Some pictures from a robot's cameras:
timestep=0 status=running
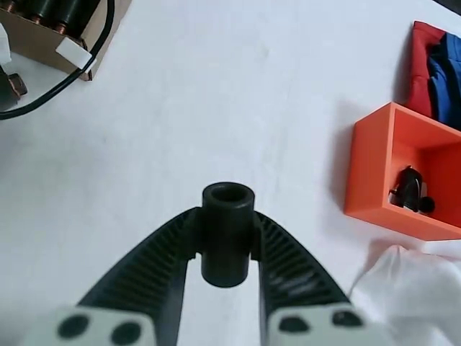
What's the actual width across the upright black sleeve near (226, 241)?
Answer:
21mm
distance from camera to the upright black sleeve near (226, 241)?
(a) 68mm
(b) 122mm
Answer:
(b)
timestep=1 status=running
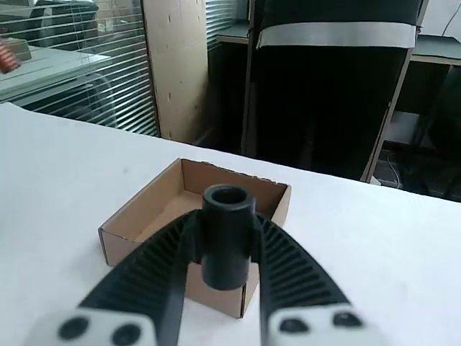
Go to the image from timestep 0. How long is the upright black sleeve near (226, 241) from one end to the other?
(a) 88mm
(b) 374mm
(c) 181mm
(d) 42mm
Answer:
(d)
